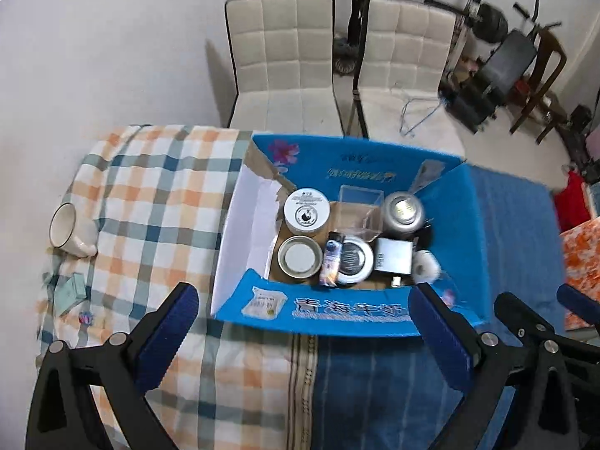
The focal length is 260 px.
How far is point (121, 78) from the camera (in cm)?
49.3
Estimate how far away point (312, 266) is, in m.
0.365
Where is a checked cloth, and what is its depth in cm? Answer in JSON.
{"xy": [154, 196], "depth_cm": 43.3}
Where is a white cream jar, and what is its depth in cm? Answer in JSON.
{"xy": [305, 210], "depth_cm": 38.1}
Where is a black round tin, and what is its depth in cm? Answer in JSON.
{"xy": [353, 259], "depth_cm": 36.6}
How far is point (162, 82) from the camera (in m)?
0.678
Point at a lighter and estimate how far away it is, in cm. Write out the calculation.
Position in the image: (330, 258)
Edges: (326, 286), (335, 232)
Apparent size = sqrt((335 - 326)^2 + (286 - 232)^2) = 55 px
Actual size ≈ 8.0 cm
Distance from the camera = focal length * actual size / apparent size = 260 * 8.0 / 55 = 37.8 cm
